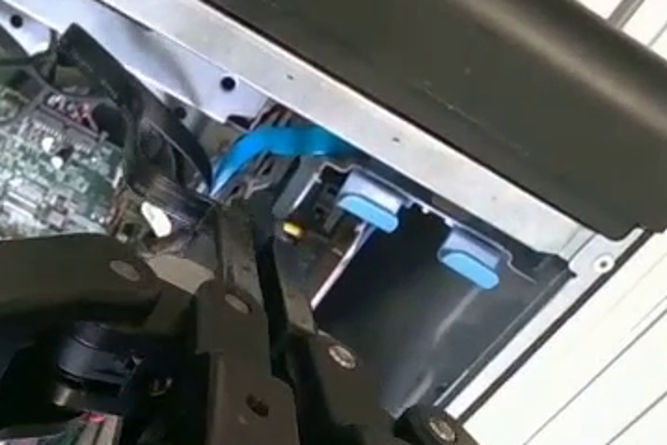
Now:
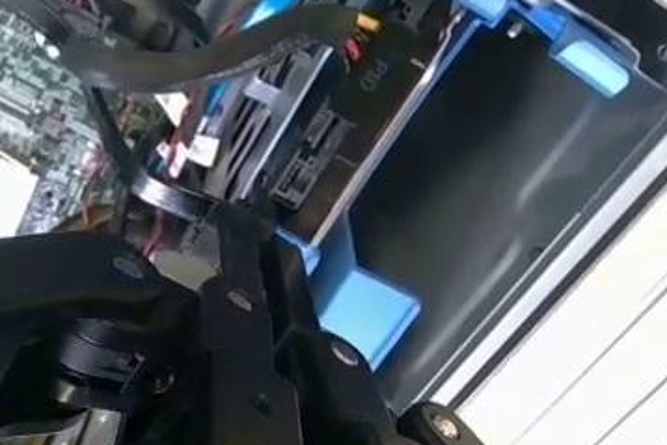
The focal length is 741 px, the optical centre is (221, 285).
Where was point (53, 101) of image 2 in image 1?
[57, 197]
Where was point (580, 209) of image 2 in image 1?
[470, 365]
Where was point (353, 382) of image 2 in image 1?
on the gripper
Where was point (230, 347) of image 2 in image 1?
on the gripper
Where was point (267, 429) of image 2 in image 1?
on the gripper
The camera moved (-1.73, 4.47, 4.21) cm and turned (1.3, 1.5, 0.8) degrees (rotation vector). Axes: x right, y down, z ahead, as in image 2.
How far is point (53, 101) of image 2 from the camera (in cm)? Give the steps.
Match in image 1: (57, 197)
Lens distortion: small
Corrected for the turn = (57, 197) rotated by (-1.3, -1.5, -0.8) degrees = (36, 216)
Parallax in y = 216 − 101 = 115 px
Pixels from centre = 216 − 285 = -69 px
Depth = (focal length × move down − pixels from centre × move ahead) ÷ parallax = (741 × 4.47 − (-69) × 4.21) ÷ 115 = (3312.27 − (-290.49)) ÷ 115 = 3602.76 ÷ 115 = 31.3 cm
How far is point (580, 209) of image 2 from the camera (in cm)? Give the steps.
Match in image 1: (470, 365)
Lens distortion: small
Corrected for the turn = (470, 365) rotated by (-1.3, -1.5, -0.8) degrees = (450, 378)
Parallax in y = 378 − 209 = 169 px
Pixels from centre = 378 − 285 = 93 px
Depth = (focal length × move down − pixels from centre × move ahead) ÷ parallax = (741 × 4.47 − 93 × 4.21) ÷ 169 = (3312.27 − 391.53) ÷ 169 = 2920.74 ÷ 169 = 17.3 cm
